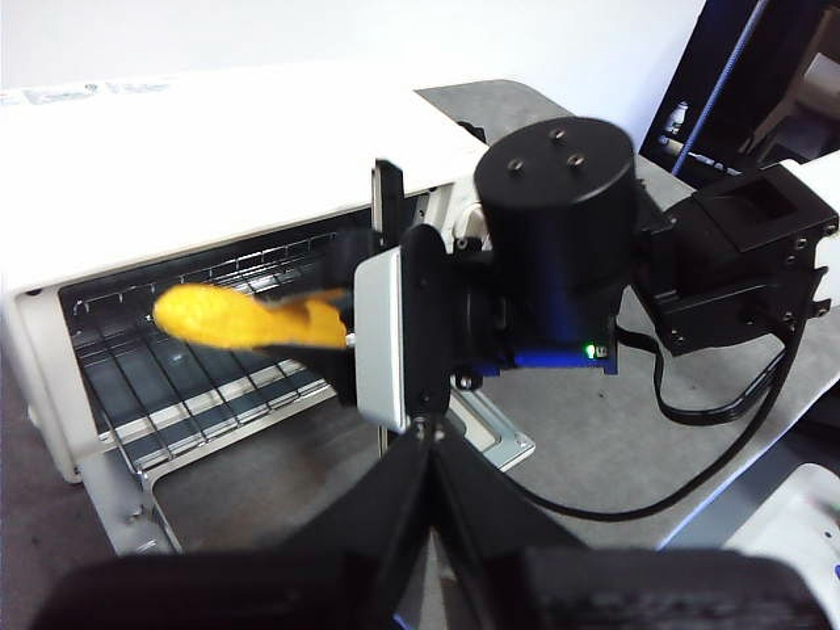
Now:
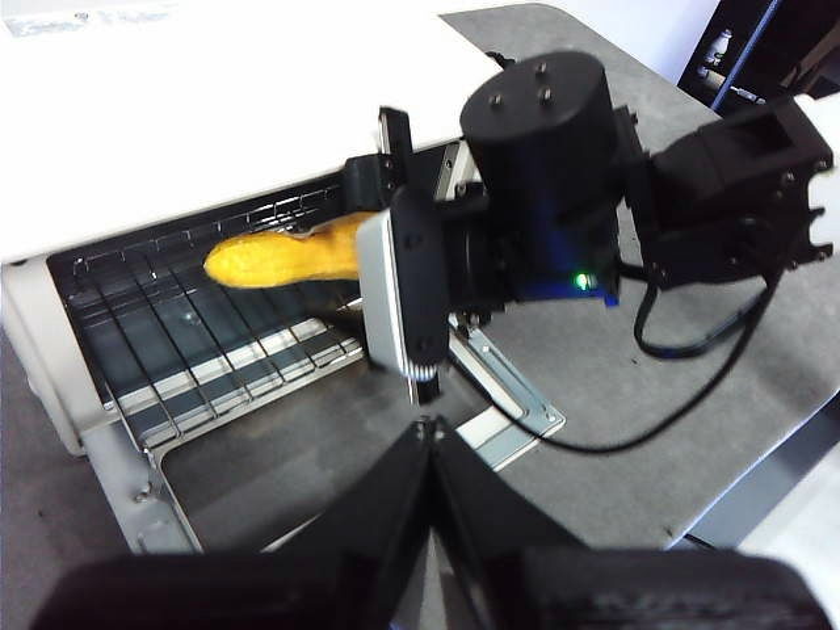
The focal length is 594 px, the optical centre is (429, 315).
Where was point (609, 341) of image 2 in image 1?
[577, 377]
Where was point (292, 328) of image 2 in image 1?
[279, 365]
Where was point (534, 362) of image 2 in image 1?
[507, 397]
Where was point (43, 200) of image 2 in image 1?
[60, 236]
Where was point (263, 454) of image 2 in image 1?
[249, 484]
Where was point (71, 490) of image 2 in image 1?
[65, 518]
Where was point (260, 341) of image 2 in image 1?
[250, 376]
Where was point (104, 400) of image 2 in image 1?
[101, 431]
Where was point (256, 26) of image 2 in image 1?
[249, 95]
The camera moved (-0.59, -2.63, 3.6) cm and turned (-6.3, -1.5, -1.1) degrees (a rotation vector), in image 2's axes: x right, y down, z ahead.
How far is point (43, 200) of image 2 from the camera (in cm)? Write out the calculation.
Same point in image 1: (60, 236)
Lens distortion: small
Corrected for the turn = (60, 236) rotated by (6.3, 1.5, 1.1) degrees = (76, 163)
Shift in y = 163 - 200 = -37 px
Pixels from centre = 163 - 315 = -152 px
Depth = (focal length * move down - pixels from centre * move ahead) / shift = (594 * (-2.63) - (-152) * 3.6) / (-37) = (-1562.22 - (-547.2)) / (-37) = -1015.02 / (-37) = 27.4 cm
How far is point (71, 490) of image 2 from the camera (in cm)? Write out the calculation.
Same point in image 1: (65, 518)
Lens distortion: small
Corrected for the turn = (65, 518) rotated by (6.3, 1.5, 1.1) degrees = (93, 438)
Shift in y = 438 - 490 = -52 px
Pixels from centre = 438 - 315 = 123 px
Depth = (focal length * move down - pixels from centre * move ahead) / shift = (594 * (-2.63) - 123 * 3.6) / (-52) = (-1562.22 - 442.8) / (-52) = -2005.02 / (-52) = 38.6 cm
